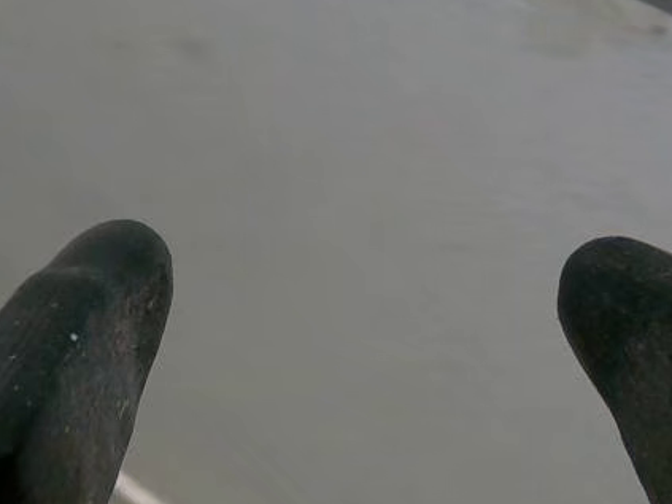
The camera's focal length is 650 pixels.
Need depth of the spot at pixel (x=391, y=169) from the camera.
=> 0.459 m
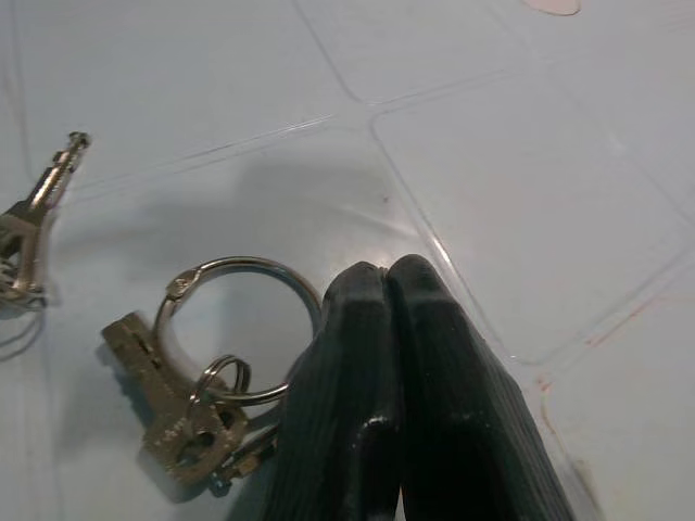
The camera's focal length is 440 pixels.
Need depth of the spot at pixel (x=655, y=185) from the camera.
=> 0.182 m
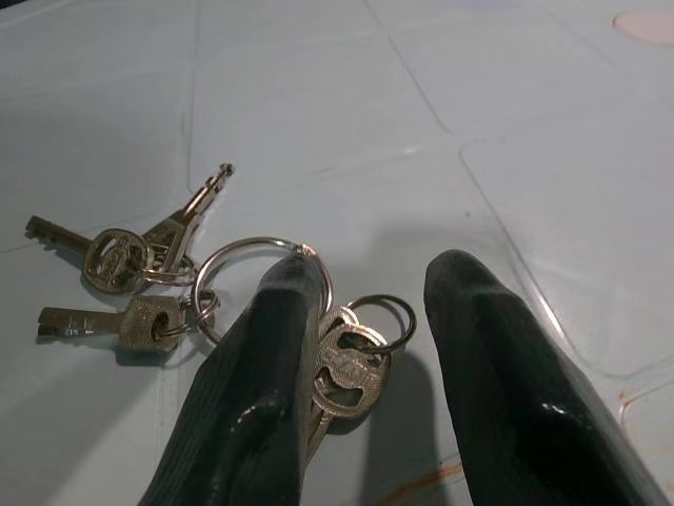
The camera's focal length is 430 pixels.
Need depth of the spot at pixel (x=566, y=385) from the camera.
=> 0.061 m
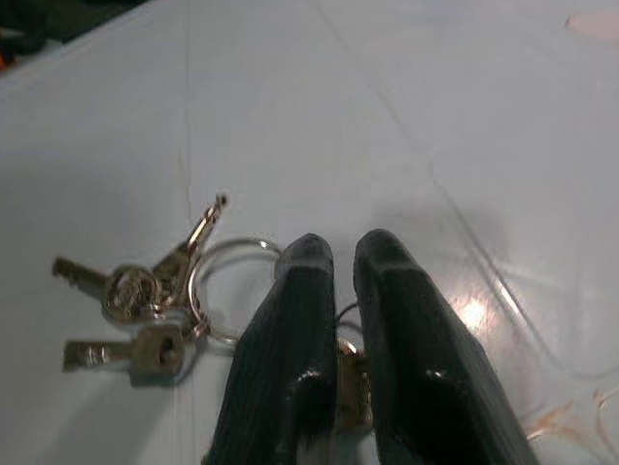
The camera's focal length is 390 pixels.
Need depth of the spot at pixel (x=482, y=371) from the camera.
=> 0.065 m
